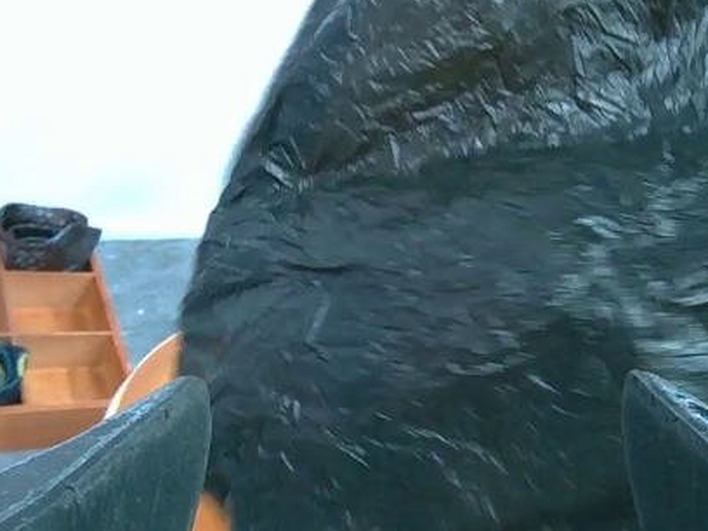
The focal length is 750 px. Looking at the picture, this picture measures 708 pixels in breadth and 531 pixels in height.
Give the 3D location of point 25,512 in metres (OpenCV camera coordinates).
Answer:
(-0.036, 0.028, 0.086)

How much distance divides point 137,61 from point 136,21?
43 millimetres

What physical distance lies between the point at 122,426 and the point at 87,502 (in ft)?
0.069

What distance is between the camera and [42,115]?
792 mm

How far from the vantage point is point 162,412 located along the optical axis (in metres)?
0.124

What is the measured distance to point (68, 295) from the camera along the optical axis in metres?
0.762

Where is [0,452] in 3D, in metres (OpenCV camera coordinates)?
(-0.281, 0.150, 0.621)

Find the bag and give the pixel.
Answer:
(580, 299)

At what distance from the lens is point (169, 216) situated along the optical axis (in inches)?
37.64

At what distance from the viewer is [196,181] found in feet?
3.106

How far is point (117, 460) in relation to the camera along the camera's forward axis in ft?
0.346

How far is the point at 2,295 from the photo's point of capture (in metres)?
0.715

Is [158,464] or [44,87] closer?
[158,464]

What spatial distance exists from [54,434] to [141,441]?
574mm

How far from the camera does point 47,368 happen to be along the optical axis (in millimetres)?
698

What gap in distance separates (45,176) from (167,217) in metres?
0.159
